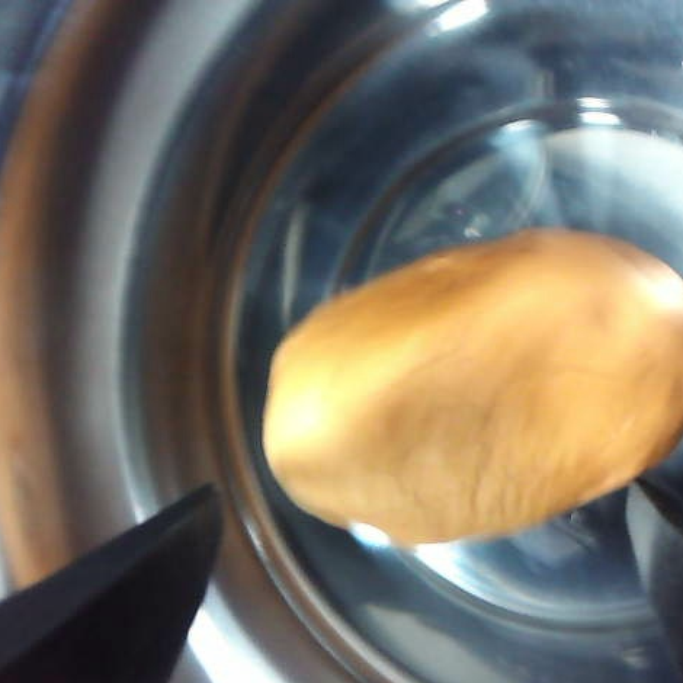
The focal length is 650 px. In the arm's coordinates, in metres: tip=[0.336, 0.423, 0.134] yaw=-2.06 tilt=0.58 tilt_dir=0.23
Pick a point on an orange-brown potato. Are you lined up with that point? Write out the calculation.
Orange-brown potato: at (494, 385)
Going straight down, the gripper lands at: (431, 504)
Offset right in the image ≈ 0.015 m
Offset up in the image ≈ 0.023 m
Image right, in the arm's axes = (cos(yaw), sin(yaw)) = (cos(-2.06), sin(-2.06)) = (-0.470, -0.883)
Image up, in the arm's axes = (-sin(yaw), cos(yaw)) = (0.883, -0.470)
Move = offset right × image right + offset up × image up = 0.015 × (-0.470, -0.883) + 0.023 × (0.883, -0.470) = (0.013, -0.024) m
New position = tip + move = (0.336, 0.423) + (0.013, -0.024) = (0.349, 0.399) m
Length of the move = √(0.013² + (-0.024)²) = 0.027 m
Lined up (within 0.02 m)? 0.027 ≥ 0.02, so no
